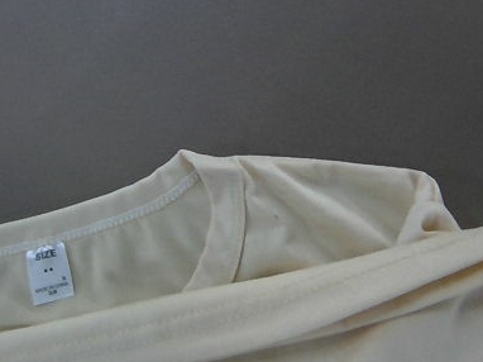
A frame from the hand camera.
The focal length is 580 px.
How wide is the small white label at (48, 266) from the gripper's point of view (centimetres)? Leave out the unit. 2.1
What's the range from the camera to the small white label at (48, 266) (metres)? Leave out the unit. 0.282
